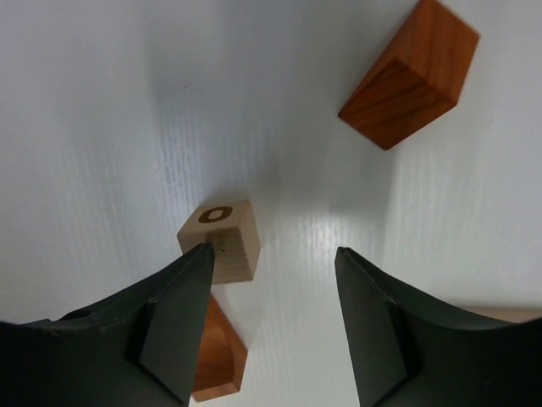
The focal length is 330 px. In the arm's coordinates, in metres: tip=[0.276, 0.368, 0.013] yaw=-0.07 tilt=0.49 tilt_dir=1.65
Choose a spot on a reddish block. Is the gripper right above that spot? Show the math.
Reddish block: at (412, 71)
Going straight down, the gripper lands at: (275, 227)
Offset right in the picture ≈ 0.050 m
Offset up in the picture ≈ 0.077 m
Picture right, in the arm's axes = (cos(yaw), sin(yaw)) = (cos(-0.07), sin(-0.07)) = (0.998, -0.070)
Picture up, in the arm's axes = (-sin(yaw), cos(yaw)) = (0.070, 0.998)
Move = offset right · picture right + offset up · picture up = 0.050 · (0.998, -0.070) + 0.077 · (0.070, 0.998) = (0.055, 0.073) m
Target = tip + move = (0.276, 0.368) + (0.055, 0.073) = (0.331, 0.441) m
Distance to move = √(0.055² + 0.073²) = 0.091 m
Lined up (within 0.02 m)? 0.091 ≥ 0.02, so no
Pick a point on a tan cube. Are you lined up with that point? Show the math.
Tan cube: at (219, 238)
Going straight down, the gripper lands at: (275, 227)
Offset right in the picture ≈ -0.024 m
Offset up in the picture ≈ 0.007 m (as if seen from straight overhead; perspective puts the point's pixel below the landing spot)
Picture right, in the arm's axes = (cos(yaw), sin(yaw)) = (cos(-0.07), sin(-0.07)) = (0.998, -0.070)
Picture up, in the arm's axes = (-sin(yaw), cos(yaw)) = (0.070, 0.998)
Move = offset right · picture right + offset up · picture up = -0.024 · (0.998, -0.070) + 0.007 · (0.070, 0.998) = (-0.023, 0.009) m
Target = tip + move = (0.276, 0.368) + (-0.023, 0.009) = (0.253, 0.377) m
Distance to move = √((-0.023)² + 0.009²) = 0.025 m
Lined up (within 0.02 m)? 0.025 ≥ 0.02, so no
